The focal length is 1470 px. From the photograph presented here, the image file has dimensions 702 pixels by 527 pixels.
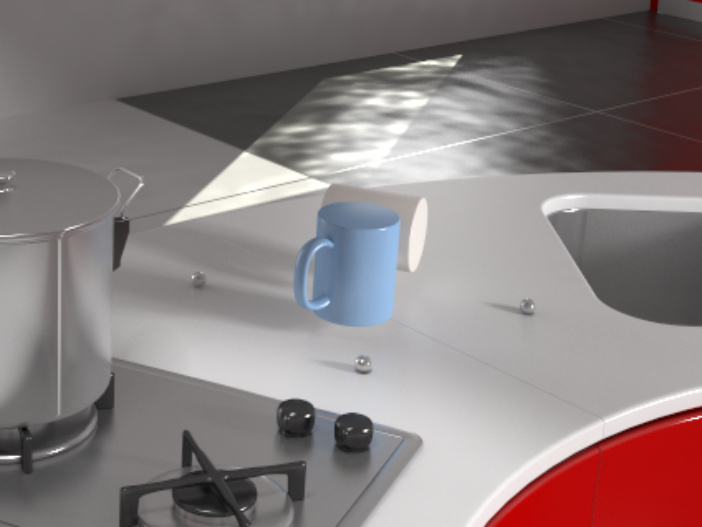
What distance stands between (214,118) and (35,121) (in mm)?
645

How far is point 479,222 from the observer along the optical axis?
5.84 feet

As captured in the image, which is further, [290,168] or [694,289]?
[290,168]

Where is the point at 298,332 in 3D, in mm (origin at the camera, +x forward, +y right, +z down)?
(1445, -52, 67)

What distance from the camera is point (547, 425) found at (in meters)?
1.30

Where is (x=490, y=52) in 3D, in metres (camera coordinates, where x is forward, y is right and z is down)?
(6.56, 0.62, -0.94)

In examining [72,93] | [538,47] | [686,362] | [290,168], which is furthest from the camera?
[538,47]

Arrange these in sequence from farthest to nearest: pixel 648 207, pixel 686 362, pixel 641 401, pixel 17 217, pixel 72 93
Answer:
pixel 72 93 > pixel 648 207 > pixel 686 362 > pixel 641 401 > pixel 17 217

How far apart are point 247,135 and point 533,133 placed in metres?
1.06

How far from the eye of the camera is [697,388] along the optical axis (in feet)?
4.57

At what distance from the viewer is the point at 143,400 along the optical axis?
4.18ft

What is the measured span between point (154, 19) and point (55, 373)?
447 cm

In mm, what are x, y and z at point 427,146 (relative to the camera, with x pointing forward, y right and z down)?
(5129, 267, -408)

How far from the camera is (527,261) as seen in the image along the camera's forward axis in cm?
167

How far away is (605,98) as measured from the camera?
5.91 metres

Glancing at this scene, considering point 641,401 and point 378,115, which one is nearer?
point 641,401

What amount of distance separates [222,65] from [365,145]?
949 millimetres

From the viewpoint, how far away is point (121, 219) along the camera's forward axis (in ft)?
4.00

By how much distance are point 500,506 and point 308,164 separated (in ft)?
12.1

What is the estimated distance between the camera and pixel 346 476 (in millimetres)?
1180

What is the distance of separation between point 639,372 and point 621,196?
1.77 feet

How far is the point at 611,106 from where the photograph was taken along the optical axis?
5.80 m

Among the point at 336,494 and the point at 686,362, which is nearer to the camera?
the point at 336,494
